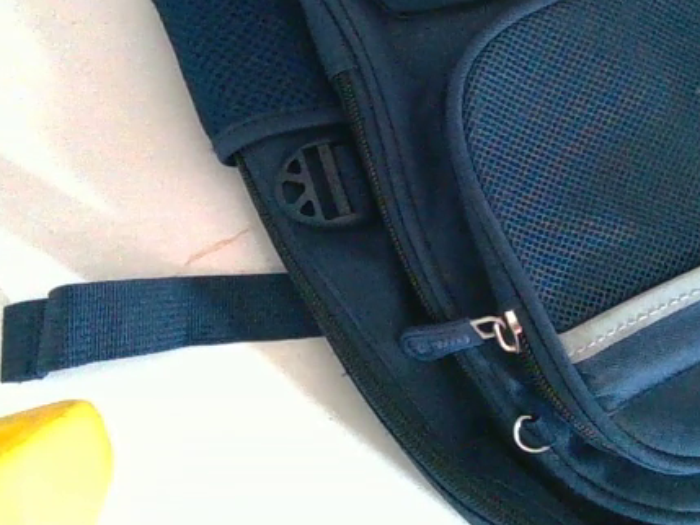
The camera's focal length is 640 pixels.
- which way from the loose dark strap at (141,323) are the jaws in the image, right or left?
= right
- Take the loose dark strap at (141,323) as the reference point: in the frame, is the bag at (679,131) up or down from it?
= up
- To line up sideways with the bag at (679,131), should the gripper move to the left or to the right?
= right
